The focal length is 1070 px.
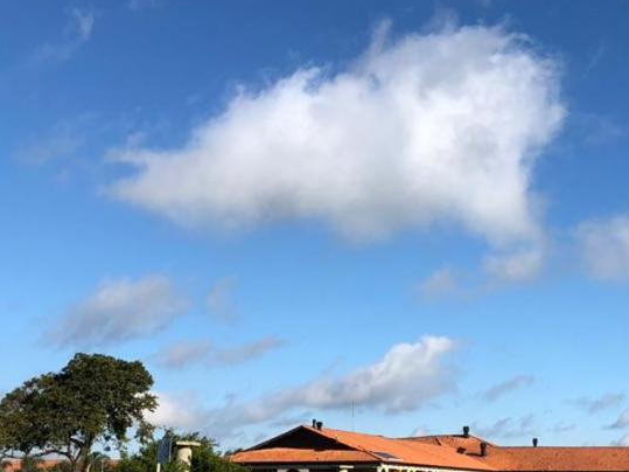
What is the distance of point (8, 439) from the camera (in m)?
59.8

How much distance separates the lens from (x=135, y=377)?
62.0 m

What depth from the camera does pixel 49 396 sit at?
6063 centimetres

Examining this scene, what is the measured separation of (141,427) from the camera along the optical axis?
61.9m
